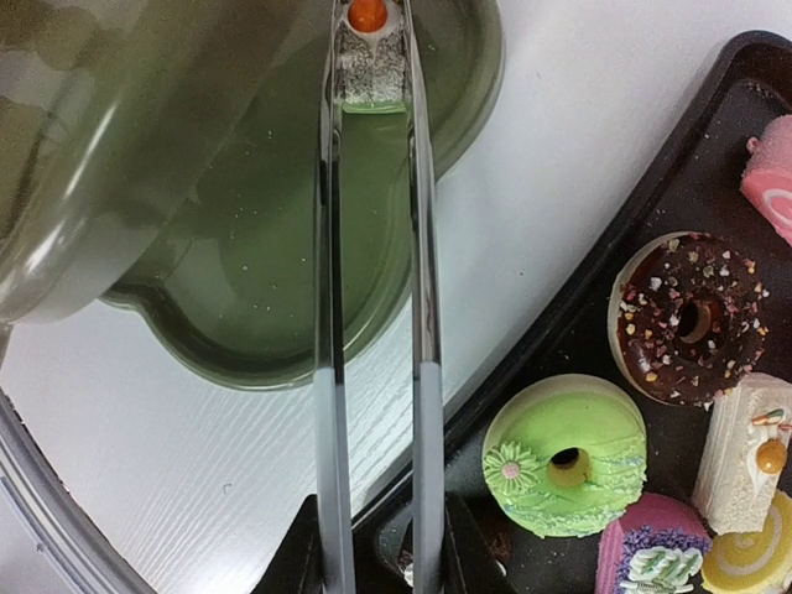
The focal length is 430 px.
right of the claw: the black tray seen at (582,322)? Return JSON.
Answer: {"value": true}
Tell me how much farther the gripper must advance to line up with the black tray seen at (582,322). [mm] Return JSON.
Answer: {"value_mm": 81}
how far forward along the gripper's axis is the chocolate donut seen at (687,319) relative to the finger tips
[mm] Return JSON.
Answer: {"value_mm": 60}
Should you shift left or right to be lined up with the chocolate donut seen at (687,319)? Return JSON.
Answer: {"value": "right"}
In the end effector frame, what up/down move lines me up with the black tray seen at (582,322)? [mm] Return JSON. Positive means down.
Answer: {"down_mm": -6}
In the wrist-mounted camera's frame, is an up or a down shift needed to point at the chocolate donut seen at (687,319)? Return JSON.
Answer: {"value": "up"}
